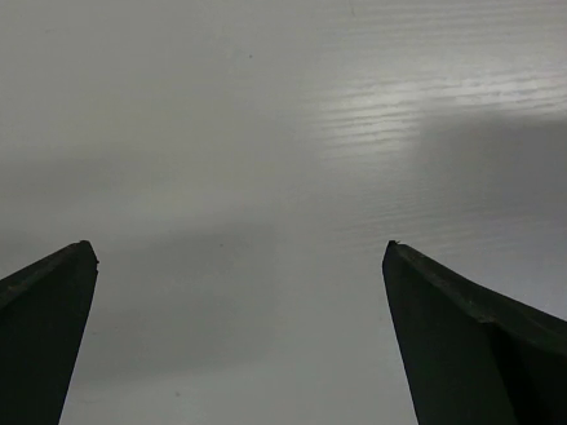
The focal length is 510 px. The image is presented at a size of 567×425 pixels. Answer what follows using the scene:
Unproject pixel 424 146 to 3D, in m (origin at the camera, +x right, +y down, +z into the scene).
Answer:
(0.075, -0.035, 0.272)

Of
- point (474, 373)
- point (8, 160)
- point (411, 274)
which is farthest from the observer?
point (8, 160)

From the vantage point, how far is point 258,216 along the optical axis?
0.886 ft

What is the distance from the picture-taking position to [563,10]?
10.58 inches

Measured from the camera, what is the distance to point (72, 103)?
0.26 metres

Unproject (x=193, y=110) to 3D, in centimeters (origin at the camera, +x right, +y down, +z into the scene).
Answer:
(-4.7, -5.3, 26.1)

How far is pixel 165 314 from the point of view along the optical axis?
27.3 centimetres

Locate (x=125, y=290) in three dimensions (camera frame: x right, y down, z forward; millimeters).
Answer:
(-85, 42, 270)

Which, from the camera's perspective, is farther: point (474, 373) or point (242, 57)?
point (242, 57)

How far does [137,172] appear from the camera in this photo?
263 mm

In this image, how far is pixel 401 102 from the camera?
0.27 meters

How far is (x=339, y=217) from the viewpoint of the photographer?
27.3 cm

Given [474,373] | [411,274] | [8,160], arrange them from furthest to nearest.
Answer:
1. [8,160]
2. [411,274]
3. [474,373]

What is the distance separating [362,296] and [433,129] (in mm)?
97

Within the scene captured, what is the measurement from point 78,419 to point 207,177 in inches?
5.98

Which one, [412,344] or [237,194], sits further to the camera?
[237,194]

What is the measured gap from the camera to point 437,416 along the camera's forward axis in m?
0.11

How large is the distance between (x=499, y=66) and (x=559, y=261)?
0.11m

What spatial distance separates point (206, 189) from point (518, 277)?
0.581ft

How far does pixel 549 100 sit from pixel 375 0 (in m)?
0.11

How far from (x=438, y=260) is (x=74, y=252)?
202mm

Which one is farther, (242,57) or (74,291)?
(242,57)

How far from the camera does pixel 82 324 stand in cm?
14.0
